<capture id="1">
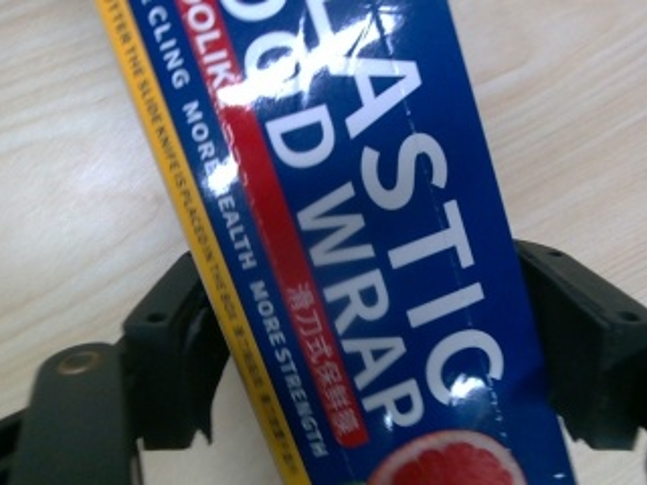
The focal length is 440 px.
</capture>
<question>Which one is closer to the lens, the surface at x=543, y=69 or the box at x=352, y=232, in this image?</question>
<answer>I'd say the box at x=352, y=232.</answer>
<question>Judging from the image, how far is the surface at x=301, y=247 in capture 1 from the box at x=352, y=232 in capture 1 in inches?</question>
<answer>Around 0.3 in, point to point.</answer>
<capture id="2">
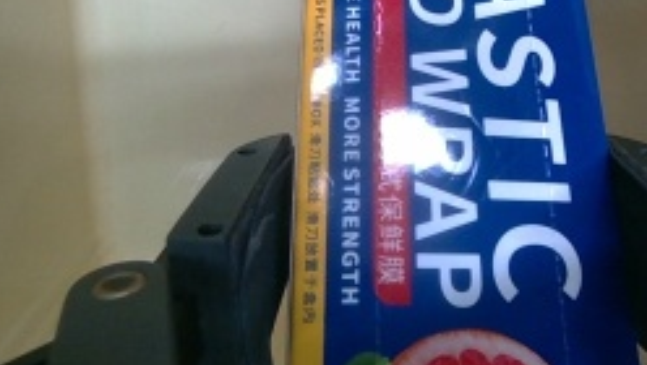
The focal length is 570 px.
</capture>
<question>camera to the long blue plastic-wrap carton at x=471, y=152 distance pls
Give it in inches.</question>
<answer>About 3.3 in from the camera.</answer>
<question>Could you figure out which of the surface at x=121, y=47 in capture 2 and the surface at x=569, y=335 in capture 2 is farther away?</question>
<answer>It would be the surface at x=121, y=47 in capture 2.</answer>
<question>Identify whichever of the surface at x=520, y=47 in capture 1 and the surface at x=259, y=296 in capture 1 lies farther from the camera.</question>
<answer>Probably the surface at x=520, y=47 in capture 1.</answer>
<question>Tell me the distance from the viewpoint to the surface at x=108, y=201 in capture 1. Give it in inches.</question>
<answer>The camera is 4.4 in from the surface at x=108, y=201 in capture 1.</answer>
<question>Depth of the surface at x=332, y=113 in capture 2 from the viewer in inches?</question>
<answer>It's roughly 3.2 in from the lens.</answer>
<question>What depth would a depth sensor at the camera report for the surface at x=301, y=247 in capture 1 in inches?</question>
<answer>Around 2.7 in.</answer>
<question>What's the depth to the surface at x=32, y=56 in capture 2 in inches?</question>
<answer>It's about 7.0 in away.</answer>
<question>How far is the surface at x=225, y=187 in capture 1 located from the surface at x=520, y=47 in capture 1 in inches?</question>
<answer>About 4.2 in.</answer>
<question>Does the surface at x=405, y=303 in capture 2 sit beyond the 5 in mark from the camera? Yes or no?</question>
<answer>no</answer>
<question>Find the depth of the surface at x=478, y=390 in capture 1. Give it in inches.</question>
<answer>2.9 in from the camera.</answer>
